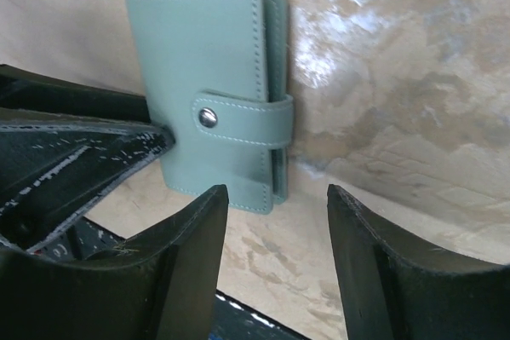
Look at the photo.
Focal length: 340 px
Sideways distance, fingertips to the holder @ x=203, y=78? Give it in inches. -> 1.2 in to the left.
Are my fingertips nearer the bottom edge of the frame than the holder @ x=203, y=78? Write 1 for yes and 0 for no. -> 1.
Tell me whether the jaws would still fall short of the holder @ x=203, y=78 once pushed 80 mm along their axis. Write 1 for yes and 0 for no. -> 0
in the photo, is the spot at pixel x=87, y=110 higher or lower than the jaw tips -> Higher.
